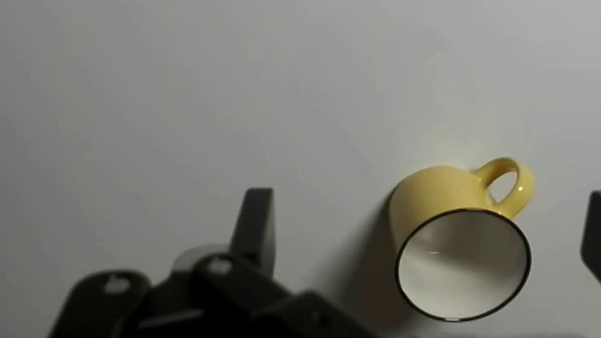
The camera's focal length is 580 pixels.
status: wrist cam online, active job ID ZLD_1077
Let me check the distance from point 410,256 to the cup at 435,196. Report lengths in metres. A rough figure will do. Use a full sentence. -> The straight-line distance between point 410,256 and the cup at 435,196 is 0.10 m.
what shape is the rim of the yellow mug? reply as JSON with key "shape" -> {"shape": "round"}
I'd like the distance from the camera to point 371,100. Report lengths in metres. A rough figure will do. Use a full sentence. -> The estimated depth of point 371,100 from the camera is 0.45 m.
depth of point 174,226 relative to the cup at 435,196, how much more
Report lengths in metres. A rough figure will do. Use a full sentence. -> Along the optical axis, point 174,226 is offset behind the cup at 435,196 by 0.08 m.
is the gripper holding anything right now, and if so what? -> nothing, it's empty
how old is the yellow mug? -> Can't tell the mug's age from the photo.
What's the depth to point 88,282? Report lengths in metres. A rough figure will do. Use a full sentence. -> From where the picture was taken, point 88,282 is about 0.11 m away.
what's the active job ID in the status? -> The active job ID is ZLD_1077.
